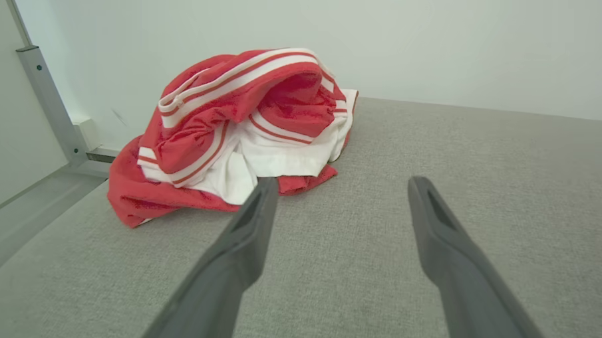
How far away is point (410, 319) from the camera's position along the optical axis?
0.637ft

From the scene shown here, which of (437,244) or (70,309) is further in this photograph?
(70,309)

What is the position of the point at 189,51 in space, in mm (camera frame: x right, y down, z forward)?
(-251, -270, 784)

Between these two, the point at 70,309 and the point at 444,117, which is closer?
the point at 70,309

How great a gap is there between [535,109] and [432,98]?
0.206 m

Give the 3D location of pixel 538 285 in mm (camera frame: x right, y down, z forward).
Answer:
(160, 79, 198)

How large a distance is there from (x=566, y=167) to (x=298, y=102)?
10.70 inches

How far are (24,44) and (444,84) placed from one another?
98.5 cm

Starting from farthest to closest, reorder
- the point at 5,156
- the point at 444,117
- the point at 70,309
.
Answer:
the point at 5,156
the point at 444,117
the point at 70,309

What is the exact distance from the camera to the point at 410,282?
8.34 inches

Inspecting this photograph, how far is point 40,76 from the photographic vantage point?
0.879 m

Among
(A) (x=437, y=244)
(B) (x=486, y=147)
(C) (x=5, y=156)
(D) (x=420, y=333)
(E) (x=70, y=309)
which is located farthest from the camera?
(C) (x=5, y=156)

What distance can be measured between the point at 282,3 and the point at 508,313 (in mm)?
713

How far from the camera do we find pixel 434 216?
0.284ft

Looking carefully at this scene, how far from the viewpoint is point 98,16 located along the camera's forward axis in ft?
2.668

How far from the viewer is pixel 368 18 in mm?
628

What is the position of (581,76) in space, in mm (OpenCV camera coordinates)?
(524, -175, 545)

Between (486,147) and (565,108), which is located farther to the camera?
(565,108)

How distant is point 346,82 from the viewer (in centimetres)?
69.7

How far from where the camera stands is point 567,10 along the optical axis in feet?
1.671

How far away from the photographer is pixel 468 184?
0.281 metres

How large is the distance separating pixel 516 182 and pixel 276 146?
8.68 inches
